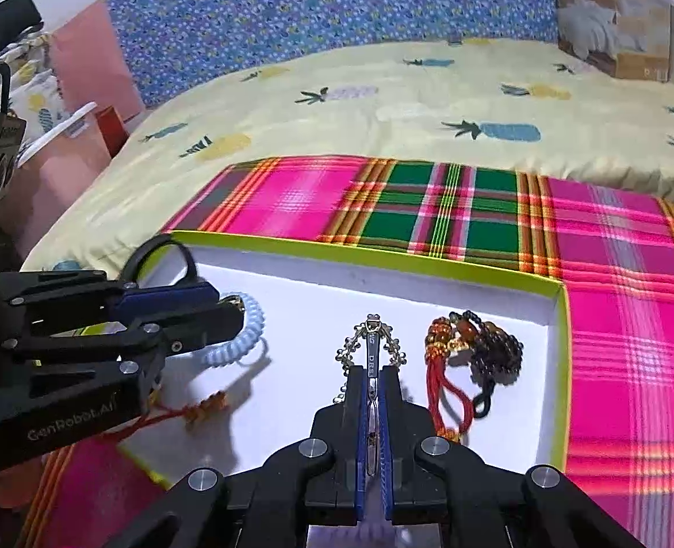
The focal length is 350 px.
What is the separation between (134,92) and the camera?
1.16m

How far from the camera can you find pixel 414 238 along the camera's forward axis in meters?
0.25

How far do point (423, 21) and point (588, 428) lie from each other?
1.38 m

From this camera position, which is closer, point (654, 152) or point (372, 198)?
point (372, 198)

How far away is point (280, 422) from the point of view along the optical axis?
6.55 inches

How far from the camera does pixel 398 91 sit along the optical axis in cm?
73.6

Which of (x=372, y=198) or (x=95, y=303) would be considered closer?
(x=95, y=303)

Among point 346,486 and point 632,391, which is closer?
point 346,486

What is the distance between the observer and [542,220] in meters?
0.23

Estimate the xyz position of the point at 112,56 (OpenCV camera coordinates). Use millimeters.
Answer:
(-936, -886, 1018)

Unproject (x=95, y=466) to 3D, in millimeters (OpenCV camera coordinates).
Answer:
(-157, 117, 160)

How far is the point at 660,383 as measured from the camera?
0.411ft

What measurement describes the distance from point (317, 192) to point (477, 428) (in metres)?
0.24

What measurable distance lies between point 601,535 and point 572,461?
0.353 feet

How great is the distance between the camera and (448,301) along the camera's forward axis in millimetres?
193

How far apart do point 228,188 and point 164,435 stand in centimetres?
26.0

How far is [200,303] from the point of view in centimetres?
17.2
